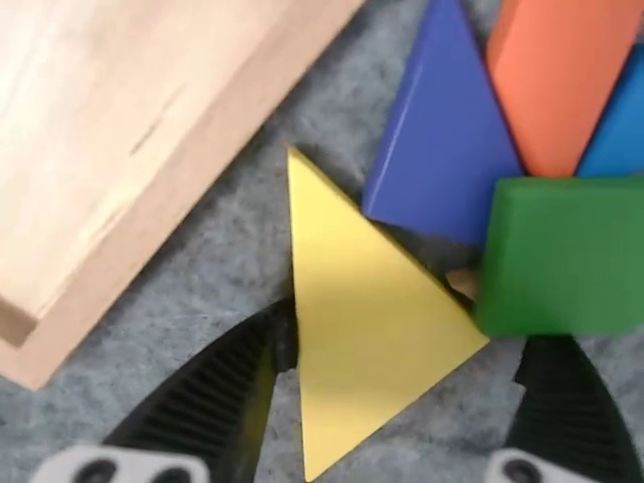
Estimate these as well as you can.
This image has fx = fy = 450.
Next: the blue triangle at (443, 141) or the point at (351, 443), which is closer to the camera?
blue triangle at (443, 141)
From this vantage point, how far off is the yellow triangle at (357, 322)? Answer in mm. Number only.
111
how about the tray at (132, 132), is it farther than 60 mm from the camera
Yep.
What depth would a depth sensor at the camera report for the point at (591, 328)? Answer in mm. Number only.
103
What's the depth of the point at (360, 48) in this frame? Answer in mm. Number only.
95
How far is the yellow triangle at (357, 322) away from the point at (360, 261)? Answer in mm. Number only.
17
